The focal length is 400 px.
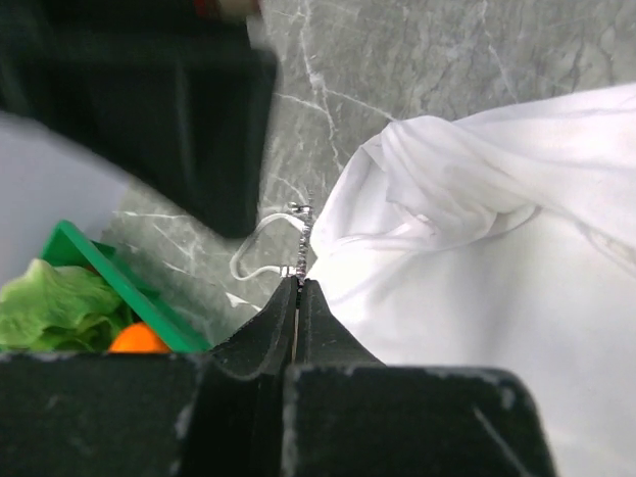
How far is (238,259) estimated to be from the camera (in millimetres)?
382

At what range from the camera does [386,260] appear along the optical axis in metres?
0.289

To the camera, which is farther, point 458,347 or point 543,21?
point 543,21

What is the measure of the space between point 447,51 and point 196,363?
0.353m

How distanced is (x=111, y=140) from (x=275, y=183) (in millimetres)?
274

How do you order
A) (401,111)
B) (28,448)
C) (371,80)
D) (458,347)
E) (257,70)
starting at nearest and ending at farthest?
(28,448), (257,70), (458,347), (401,111), (371,80)

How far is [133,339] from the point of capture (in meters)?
0.337

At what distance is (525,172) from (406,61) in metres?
0.176

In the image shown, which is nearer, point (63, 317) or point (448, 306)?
point (448, 306)

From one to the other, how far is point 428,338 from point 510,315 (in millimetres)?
52

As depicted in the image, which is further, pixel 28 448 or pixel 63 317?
pixel 63 317

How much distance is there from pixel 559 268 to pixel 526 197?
46 millimetres

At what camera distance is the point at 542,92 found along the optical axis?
271 mm

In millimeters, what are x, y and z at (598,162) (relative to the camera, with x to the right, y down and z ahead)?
(162, -43, 227)

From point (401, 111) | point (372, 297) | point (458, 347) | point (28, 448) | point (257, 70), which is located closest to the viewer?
point (28, 448)

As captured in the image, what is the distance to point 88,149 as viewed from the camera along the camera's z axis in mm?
110

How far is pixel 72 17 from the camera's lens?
3.70 inches

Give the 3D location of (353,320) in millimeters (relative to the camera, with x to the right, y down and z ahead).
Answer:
(26, 58, 286)

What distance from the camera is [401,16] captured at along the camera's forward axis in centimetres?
36.7

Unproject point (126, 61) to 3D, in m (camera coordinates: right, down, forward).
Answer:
(-0.046, -0.042, 0.095)

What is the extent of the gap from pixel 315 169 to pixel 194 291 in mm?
173

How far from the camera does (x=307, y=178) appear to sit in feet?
1.201

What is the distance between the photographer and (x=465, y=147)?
0.234 m
